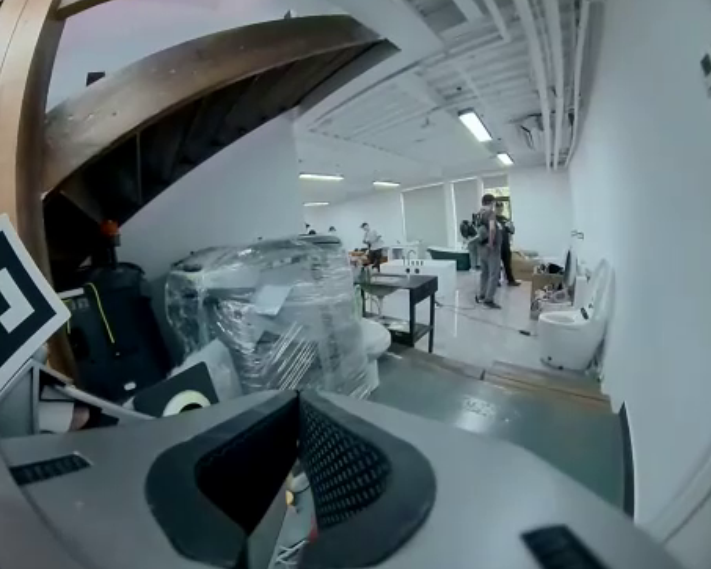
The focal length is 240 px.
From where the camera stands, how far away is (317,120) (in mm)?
2227

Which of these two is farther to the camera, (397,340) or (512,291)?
(512,291)

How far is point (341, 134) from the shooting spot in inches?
123.84

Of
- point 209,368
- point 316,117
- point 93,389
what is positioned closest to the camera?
point 209,368

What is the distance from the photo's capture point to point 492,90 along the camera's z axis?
7.015ft

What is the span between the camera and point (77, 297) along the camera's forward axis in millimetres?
521

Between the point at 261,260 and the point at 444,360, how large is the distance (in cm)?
172.7

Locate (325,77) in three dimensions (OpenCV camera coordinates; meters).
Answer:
(-0.172, -1.819, 1.683)

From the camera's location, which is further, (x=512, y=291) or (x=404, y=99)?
(x=512, y=291)

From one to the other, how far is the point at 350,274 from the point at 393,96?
7.751ft

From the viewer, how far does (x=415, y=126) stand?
123.32 inches

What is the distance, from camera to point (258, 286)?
0.644m

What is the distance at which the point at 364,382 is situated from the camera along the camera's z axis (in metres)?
1.112

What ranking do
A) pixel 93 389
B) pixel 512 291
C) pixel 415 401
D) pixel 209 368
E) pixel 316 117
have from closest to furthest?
pixel 209 368 → pixel 93 389 → pixel 415 401 → pixel 316 117 → pixel 512 291

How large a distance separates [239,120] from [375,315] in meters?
2.308

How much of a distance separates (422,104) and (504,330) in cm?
277.3

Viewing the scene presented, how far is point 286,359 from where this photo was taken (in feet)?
2.374

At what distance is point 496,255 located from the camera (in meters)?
3.524

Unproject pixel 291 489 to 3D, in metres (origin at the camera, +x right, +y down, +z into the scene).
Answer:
(-0.216, 0.841, 0.777)

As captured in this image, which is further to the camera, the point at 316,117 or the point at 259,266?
the point at 316,117

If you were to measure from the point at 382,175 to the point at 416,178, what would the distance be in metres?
0.776

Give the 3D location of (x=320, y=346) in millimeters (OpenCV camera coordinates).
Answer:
(-120, 226, 844)

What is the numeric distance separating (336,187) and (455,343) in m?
3.423
